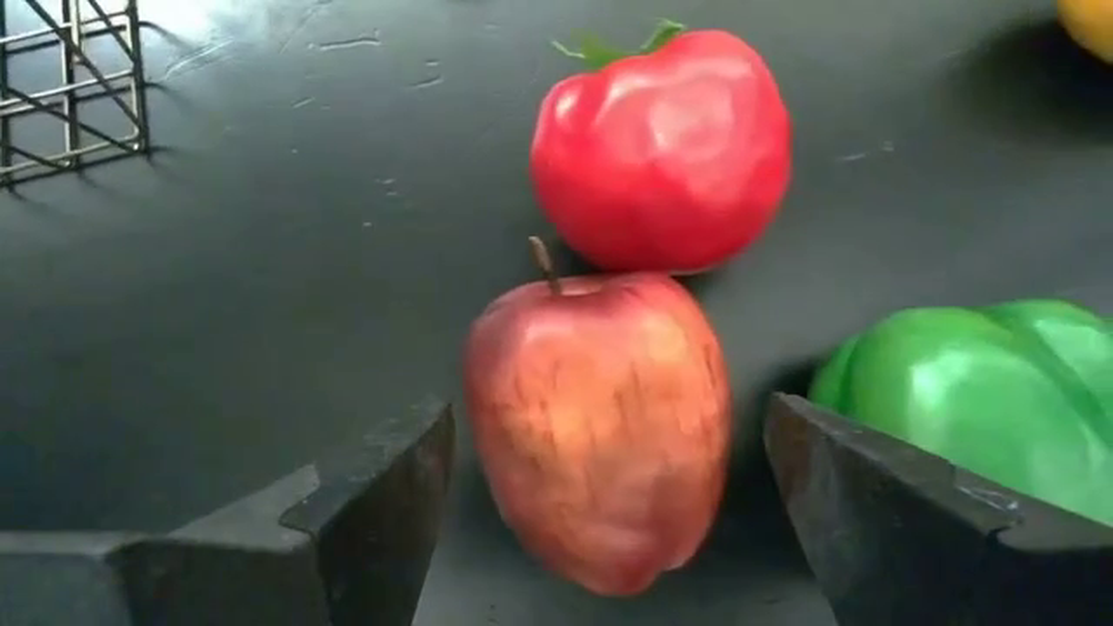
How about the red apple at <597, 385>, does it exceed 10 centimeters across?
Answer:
no
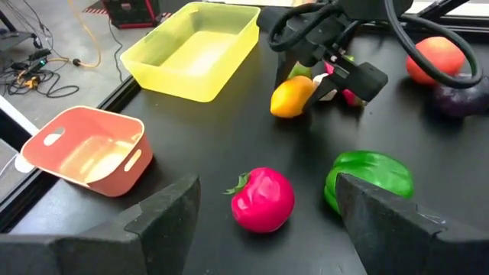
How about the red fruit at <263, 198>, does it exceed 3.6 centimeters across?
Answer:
yes
